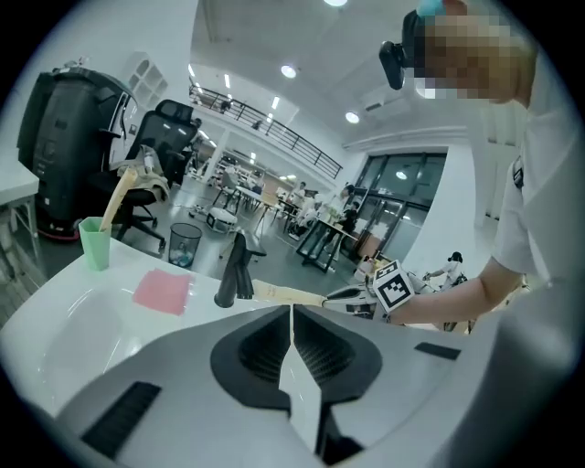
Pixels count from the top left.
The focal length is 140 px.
> For this photo, is the packet at (282, 295) or the spot at (416, 247) closer to the camera?
The packet at (282, 295).
> 3 meters: is the spot at (229, 134) farther than that from the camera?
Yep.
> Order the spot at (263, 230) and the spot at (271, 128) by distance to the camera: which is closest?
The spot at (263, 230).
> Length of the straight line joining the spot at (224, 246) and the packet at (282, 295)?
1.36 meters.
